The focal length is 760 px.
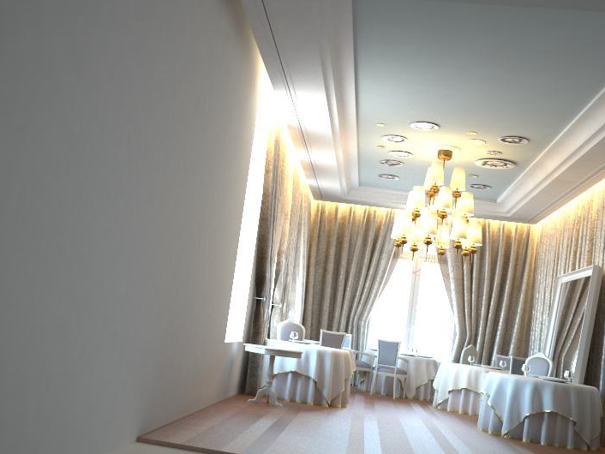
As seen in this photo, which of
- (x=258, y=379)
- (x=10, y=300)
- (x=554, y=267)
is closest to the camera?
(x=10, y=300)

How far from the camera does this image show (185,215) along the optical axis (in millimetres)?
6932

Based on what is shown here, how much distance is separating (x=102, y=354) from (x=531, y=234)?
13.8 meters

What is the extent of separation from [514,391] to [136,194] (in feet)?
23.2

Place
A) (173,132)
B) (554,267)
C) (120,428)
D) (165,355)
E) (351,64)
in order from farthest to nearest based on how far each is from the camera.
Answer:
(554,267), (351,64), (165,355), (173,132), (120,428)

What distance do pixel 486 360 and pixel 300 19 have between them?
37.1 feet

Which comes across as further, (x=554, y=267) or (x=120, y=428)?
(x=554, y=267)

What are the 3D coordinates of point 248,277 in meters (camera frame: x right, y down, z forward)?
(-0.79, 0.75, 11.16)

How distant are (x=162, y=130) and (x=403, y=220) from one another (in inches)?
272

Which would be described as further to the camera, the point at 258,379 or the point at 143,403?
the point at 258,379

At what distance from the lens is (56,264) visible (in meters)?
4.19

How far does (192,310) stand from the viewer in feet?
25.1

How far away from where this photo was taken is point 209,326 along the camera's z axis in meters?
8.60

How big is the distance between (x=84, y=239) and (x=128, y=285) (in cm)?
101

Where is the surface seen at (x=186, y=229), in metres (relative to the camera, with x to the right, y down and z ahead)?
(-1.08, 0.03, 7.03)

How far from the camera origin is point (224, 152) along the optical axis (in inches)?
328

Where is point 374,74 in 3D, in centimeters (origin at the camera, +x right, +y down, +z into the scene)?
(89, -190, 960)

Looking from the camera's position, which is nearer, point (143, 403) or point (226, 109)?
point (143, 403)

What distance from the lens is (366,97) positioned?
34.5 feet

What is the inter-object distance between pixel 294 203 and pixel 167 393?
24.5ft

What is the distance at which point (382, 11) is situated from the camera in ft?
25.3

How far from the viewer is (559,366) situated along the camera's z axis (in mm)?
12808

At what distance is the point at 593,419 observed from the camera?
10657mm
